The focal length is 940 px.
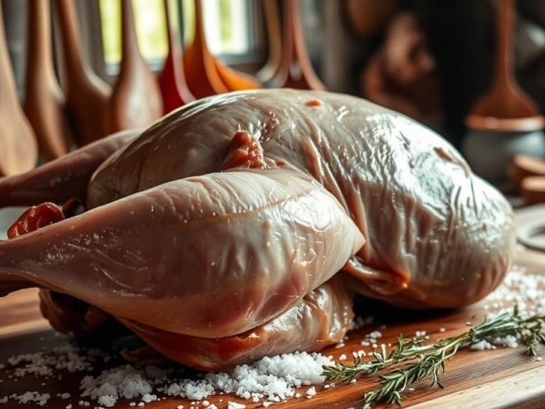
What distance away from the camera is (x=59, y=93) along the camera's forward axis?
1.77 metres

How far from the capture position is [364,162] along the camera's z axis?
1.03 m

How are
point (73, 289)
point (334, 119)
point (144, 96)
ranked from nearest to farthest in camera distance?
point (73, 289) → point (334, 119) → point (144, 96)

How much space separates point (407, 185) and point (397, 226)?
5 cm

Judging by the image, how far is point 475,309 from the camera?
112cm

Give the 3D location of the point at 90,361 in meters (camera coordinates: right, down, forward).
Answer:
(-0.19, 0.16, 0.99)

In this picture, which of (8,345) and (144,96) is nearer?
(8,345)

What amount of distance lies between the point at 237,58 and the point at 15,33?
0.62 m

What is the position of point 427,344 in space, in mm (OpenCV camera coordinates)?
(167, 150, 1007)

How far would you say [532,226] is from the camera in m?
1.53

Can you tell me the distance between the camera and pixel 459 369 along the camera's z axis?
929 millimetres

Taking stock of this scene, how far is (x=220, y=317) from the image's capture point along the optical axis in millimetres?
841

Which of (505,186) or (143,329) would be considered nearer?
(143,329)

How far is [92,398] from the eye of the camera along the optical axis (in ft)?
2.93

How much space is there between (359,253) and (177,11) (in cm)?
136

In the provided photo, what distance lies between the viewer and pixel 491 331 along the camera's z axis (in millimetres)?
1000

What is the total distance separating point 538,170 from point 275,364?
1.21 meters

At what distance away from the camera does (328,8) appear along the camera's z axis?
7.92 feet

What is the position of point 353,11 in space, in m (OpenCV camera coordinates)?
(0.21, -0.49, 2.42)

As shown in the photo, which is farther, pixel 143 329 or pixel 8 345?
pixel 8 345

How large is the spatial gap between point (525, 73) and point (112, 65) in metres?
1.06

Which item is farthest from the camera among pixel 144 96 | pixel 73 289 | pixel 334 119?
pixel 144 96

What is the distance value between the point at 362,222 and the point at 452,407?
0.82 ft
